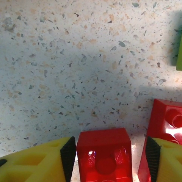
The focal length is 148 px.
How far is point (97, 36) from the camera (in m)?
0.097
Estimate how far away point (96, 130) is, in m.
0.107
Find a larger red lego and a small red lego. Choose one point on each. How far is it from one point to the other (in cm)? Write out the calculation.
Larger red lego: pixel (181, 123), depth ≈ 9.0 cm
Small red lego: pixel (103, 151), depth ≈ 8.5 cm
Offset in the image plane ≈ 5.0 cm
Depth offset = 9.0 - 8.5 = 0.5 cm
Distance = √(offset in the image plane² + depth offset²) = √(5.0² + 0.5²) = 5.0 cm
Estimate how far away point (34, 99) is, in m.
0.100
